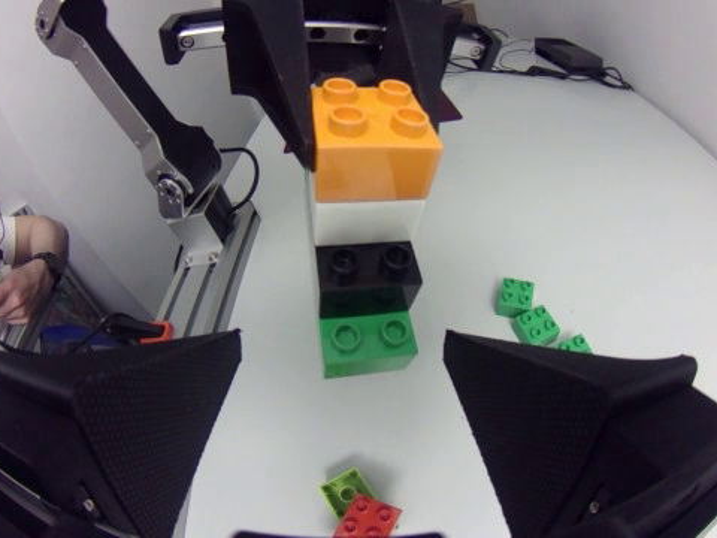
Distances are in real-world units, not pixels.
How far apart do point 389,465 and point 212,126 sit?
2.228m

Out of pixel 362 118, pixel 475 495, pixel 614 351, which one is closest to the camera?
pixel 362 118

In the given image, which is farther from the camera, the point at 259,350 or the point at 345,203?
the point at 259,350

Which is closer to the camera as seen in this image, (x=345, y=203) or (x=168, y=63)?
(x=345, y=203)

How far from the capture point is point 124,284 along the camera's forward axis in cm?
118.4

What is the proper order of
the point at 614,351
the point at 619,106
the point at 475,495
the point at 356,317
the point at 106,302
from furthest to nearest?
the point at 106,302
the point at 619,106
the point at 614,351
the point at 475,495
the point at 356,317

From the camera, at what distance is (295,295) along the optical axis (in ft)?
1.220

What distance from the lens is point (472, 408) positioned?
0.091m

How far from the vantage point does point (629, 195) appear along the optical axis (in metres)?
0.355

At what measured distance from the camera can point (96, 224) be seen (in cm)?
103.5

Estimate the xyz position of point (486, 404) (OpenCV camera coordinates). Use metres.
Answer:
(0.035, 0.037, 0.083)

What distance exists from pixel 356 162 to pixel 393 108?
0.022m

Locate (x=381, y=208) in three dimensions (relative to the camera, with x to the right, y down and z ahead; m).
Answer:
(0.006, -0.017, 0.094)

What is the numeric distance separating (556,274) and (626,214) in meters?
0.161

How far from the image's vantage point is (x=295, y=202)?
1.628ft

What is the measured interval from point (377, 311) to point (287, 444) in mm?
212

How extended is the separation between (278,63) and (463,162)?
1.455ft

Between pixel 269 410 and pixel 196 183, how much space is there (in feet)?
0.815

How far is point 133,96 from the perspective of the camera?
0.272 meters

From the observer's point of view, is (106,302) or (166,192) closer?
(166,192)

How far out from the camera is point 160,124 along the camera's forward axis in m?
0.302

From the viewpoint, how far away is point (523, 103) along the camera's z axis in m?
0.583

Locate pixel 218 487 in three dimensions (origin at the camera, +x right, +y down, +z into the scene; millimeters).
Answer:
(-120, 195, 236)
